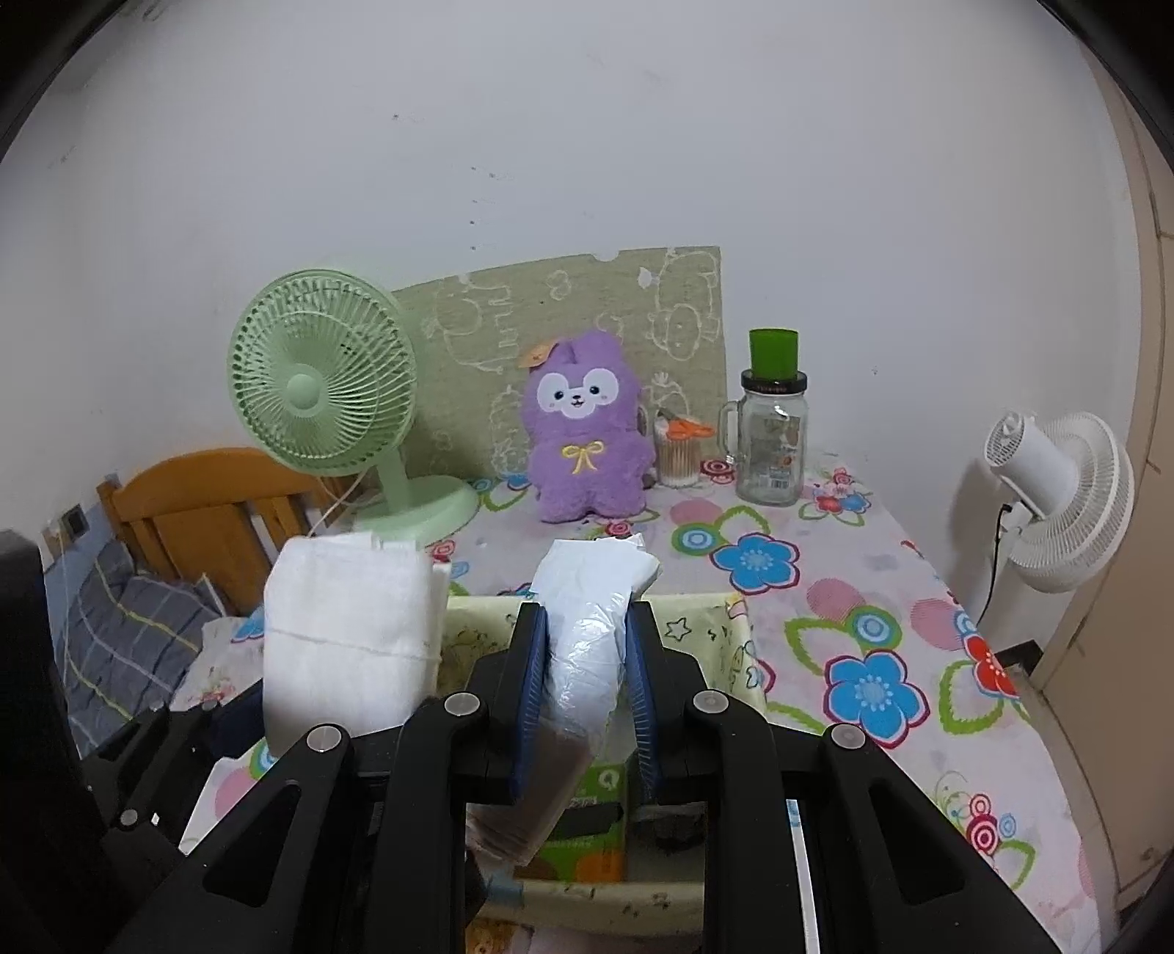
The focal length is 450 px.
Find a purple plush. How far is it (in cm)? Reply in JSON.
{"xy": [588, 459], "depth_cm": 46.6}
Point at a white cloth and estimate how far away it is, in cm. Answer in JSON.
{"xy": [352, 604], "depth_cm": 12.9}
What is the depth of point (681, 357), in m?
0.538
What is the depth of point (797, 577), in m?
0.357
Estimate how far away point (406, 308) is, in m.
0.526
